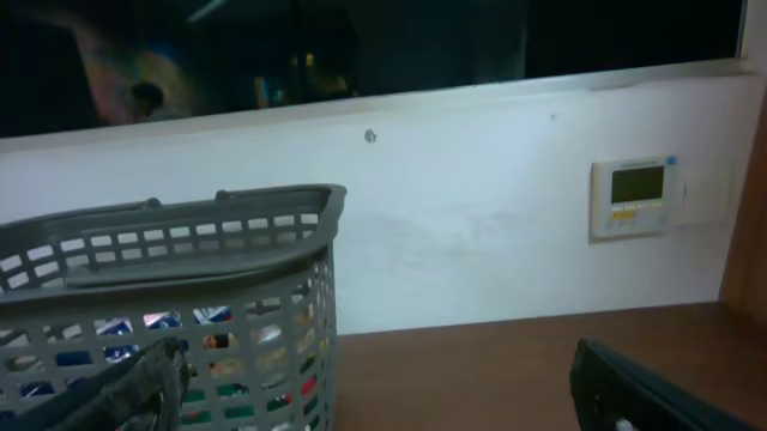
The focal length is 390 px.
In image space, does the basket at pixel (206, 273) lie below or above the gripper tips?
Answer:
above
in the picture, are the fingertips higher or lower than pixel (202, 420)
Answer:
higher
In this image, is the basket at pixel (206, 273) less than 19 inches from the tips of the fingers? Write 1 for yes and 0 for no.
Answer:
1
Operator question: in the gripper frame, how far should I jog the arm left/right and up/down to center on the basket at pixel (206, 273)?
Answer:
left by 4.5 inches and down by 2.7 inches
